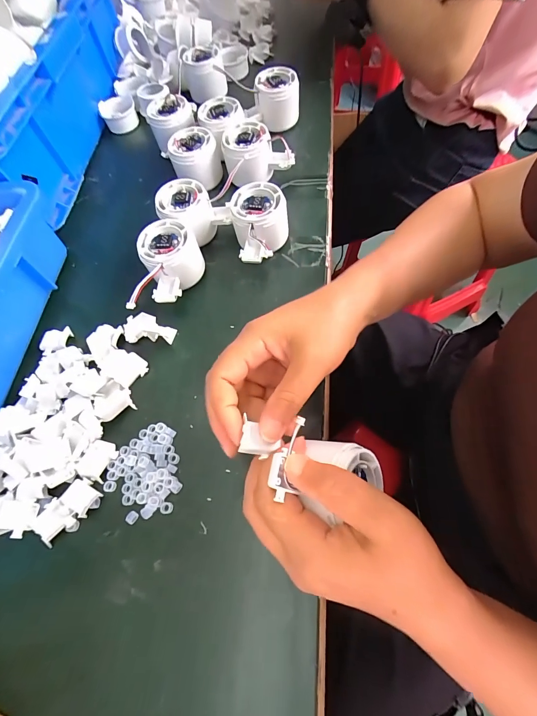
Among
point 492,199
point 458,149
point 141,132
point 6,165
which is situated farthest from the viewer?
point 458,149

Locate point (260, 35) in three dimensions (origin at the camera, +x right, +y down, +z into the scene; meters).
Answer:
(-0.014, -0.552, 0.553)

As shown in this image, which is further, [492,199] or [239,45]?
[239,45]

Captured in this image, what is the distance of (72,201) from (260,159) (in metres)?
0.250

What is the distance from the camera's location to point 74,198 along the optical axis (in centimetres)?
42.1

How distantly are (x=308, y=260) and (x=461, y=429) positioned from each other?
23.8 centimetres

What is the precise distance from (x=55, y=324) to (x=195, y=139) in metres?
0.275

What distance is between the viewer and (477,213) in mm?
294

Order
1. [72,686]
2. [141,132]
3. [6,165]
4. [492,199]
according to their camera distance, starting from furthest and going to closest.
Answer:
1. [141,132]
2. [6,165]
3. [492,199]
4. [72,686]

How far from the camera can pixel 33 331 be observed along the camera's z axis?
1.162 feet

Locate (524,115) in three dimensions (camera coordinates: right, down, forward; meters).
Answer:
(0.454, -0.431, 0.574)

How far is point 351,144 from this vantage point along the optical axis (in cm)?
75.0

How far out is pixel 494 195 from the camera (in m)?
0.285

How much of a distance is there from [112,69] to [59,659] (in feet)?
2.347

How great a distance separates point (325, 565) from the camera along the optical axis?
0.167 m

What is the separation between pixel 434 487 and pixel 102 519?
1.452 feet

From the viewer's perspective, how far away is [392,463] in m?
0.511

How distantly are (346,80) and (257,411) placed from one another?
6.727ft

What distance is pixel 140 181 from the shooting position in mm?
447

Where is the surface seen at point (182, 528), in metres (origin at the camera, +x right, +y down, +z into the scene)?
(-0.068, 0.136, 0.258)

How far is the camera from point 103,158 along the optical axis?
460 millimetres

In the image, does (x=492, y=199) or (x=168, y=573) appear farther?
(x=492, y=199)

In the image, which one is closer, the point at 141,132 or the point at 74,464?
the point at 74,464
